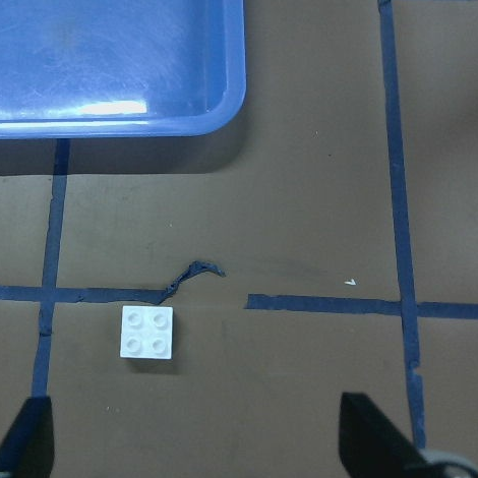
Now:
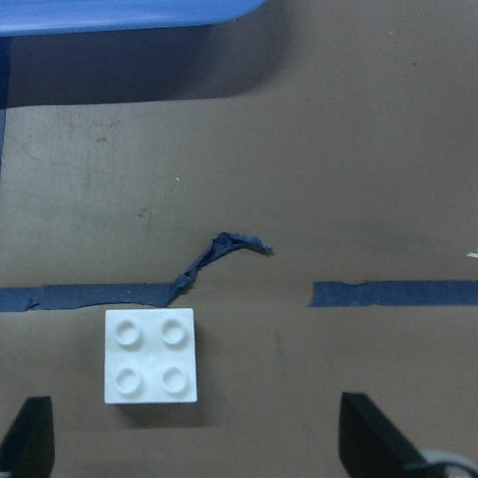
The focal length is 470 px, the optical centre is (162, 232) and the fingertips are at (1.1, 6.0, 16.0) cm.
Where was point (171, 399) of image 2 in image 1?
[156, 356]
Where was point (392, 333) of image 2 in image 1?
[292, 327]
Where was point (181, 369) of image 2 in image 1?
[163, 341]
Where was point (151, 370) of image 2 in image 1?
[146, 340]
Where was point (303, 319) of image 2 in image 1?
[239, 316]
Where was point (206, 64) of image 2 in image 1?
[194, 151]
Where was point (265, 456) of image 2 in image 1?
[210, 392]
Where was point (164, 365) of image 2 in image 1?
[154, 338]
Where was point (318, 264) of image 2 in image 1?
[252, 283]
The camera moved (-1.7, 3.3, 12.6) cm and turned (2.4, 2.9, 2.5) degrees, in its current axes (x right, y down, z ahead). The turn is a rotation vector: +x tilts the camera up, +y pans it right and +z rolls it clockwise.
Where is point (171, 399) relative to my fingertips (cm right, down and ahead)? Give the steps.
In image 1: (156, 356)
Lens distortion: small
Without the rotation = (156, 356) rotated by (-2.4, -2.9, -2.5) degrees = (138, 378)
Shift in x = 138 − 171 = -33 px
Pixels from centre = 138 − 162 = -24 px
Depth = (focal length × move right − pixels from centre × move ahead) / shift = (470 × (-1.7) − (-24) × 12.6) / (-33) = (-799 − (-302.4)) / (-33) = -496.6 / (-33) = 15.0 cm
Right of the camera = (x − centre x) × depth / focal length = (171 − 162) × 15.0 / 470 = 0.3 cm
Down from the camera = (y − centre y) × depth / focal length = (399 − 232) × 15.0 / 470 = 5.3 cm
Offset = (right, down, depth) − fingertips = (0.3, 5.3, 15.0) − (1.1, 6.0, 16.0) = (-0.8, -0.7, -1.0) cm
If I closed now, would that point be between the fingertips? yes
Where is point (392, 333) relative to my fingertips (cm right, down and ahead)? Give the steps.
In image 1: (292, 327)
Lens distortion: small
Without the rotation = (292, 327) rotated by (-2.4, -2.9, -2.5) degrees = (272, 341)
Shift in x = 272 − 392 = -120 px
Pixels from centre = 272 − 162 = 110 px
Depth = (focal length × move right − pixels from centre × move ahead) / shift = (470 × (-1.7) − 110 × 12.6) / (-120) = (-799 − 1386) / (-120) = -2185 / (-120) = 18.2 cm
Right of the camera = (x − centre x) × depth / focal length = (392 − 162) × 18.2 / 470 = 8.9 cm
Down from the camera = (y − centre y) × depth / focal length = (333 − 232) × 18.2 / 470 = 3.9 cm
Offset = (right, down, depth) − fingertips = (8.9, 3.9, 18.2) − (1.1, 6.0, 16.0) = (7.8, -2.1, 2.2) cm
If I closed now, would that point be between the fingertips? no
